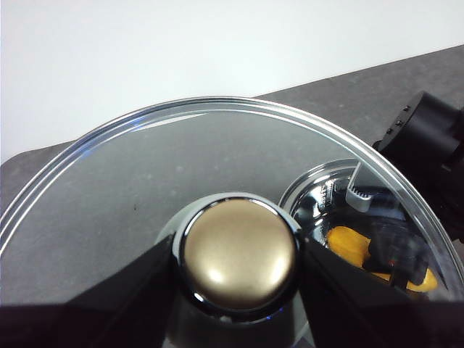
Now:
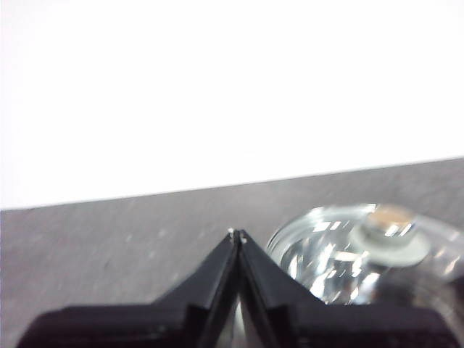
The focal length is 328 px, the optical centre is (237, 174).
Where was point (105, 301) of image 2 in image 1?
[143, 241]
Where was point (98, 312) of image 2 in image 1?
on the gripper
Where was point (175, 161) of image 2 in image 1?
[178, 87]
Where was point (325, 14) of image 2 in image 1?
out of view
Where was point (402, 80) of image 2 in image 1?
out of view
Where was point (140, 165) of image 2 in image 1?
[144, 97]
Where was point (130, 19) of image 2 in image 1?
out of view
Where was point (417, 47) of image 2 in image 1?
out of view
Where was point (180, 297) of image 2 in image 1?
on the gripper
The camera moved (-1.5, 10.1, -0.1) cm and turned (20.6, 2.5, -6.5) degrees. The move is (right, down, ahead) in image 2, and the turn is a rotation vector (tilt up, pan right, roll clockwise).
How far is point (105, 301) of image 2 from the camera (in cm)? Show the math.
In image 1: (143, 241)
Lens distortion: small
Without the rotation = (143, 241) rotated by (-20.6, -2.5, 6.5) degrees = (96, 367)
Parallax in y = 367 - 301 = 66 px
Pixels from centre = 367 - 174 = 193 px
Depth = (focal length * move down - pixels from centre * move ahead) / parallax = (328 * 10.1 - 193 * (-0.1)) / 66 = (3312.8 - (-19.3)) / 66 = 3332.1 / 66 = 50.5 cm
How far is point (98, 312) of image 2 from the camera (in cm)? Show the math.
In image 1: it moves with the camera, so can't triangulate
Estimated depth ~ 5.6 cm
